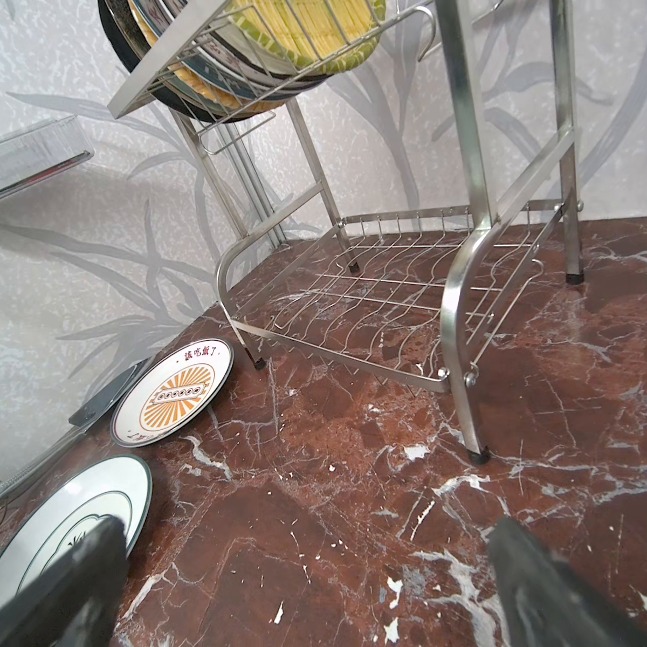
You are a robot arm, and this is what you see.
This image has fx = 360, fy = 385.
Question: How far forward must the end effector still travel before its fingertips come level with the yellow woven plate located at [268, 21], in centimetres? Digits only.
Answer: 24

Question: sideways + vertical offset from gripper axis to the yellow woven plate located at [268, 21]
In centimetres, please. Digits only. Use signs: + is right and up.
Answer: [-2, 15]

